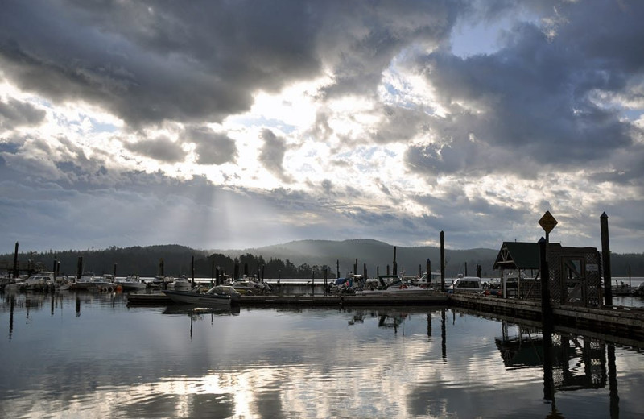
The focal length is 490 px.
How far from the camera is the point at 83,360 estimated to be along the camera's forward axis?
20312 millimetres

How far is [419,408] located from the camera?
12.9 meters

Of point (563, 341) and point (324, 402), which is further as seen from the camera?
point (563, 341)

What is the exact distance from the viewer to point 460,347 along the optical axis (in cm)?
2338

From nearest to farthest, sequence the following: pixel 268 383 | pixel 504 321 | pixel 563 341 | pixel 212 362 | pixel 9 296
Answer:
pixel 268 383 → pixel 212 362 → pixel 563 341 → pixel 504 321 → pixel 9 296

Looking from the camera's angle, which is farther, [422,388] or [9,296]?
[9,296]

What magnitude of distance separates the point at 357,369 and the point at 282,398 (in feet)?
15.8

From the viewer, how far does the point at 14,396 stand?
47.3 feet

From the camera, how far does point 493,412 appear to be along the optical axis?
12.5 meters

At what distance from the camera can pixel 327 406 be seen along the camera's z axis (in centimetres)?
1304

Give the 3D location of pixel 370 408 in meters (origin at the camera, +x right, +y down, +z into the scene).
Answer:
(1.29, 5.26, 12.88)

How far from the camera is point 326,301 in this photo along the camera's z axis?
53562 mm

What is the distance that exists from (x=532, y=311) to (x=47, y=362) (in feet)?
102

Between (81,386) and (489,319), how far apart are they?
30775 mm

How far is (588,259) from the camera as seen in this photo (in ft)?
102

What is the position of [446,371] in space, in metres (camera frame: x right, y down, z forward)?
(4.50, 5.87, 17.59)

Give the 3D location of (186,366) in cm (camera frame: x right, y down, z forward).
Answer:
(-528, 610, 1894)

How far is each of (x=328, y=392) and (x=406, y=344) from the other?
11.0 metres

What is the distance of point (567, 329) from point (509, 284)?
42805 mm

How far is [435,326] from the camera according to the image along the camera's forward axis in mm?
33219

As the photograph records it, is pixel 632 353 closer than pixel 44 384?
No

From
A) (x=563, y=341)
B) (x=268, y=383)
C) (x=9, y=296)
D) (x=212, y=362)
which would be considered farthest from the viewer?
(x=9, y=296)

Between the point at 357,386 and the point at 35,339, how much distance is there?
20051 mm
